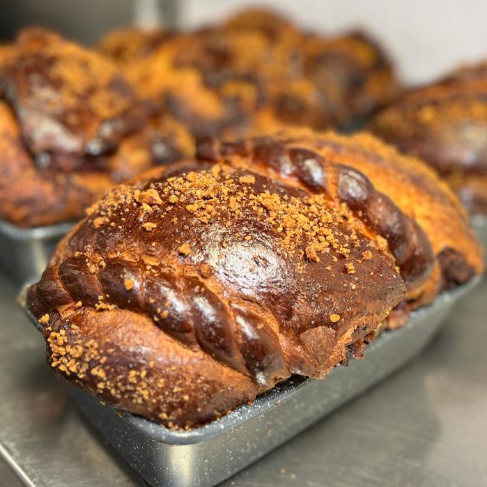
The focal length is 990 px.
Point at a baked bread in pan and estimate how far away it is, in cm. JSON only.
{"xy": [246, 269], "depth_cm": 43.9}
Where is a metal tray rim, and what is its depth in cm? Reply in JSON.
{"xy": [266, 396], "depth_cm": 45.0}
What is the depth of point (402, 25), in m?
0.918
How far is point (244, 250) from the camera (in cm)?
44.4
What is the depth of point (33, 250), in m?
0.594
